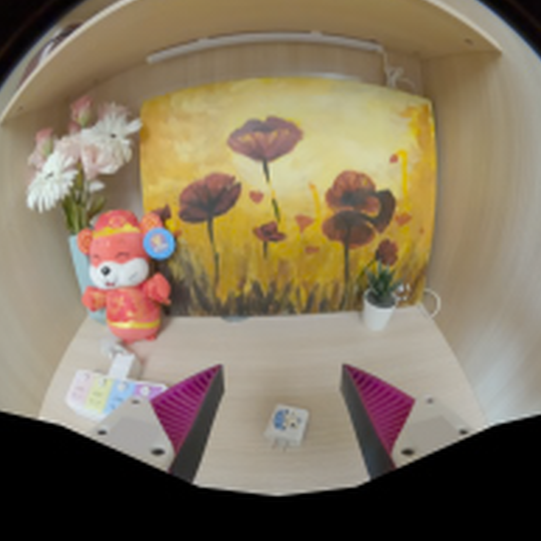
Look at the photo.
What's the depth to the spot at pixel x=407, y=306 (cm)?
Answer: 42.7
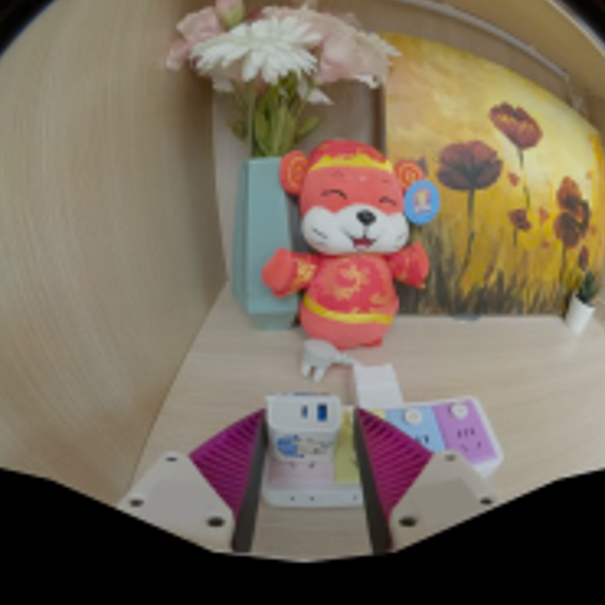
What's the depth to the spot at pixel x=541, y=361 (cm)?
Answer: 27.4
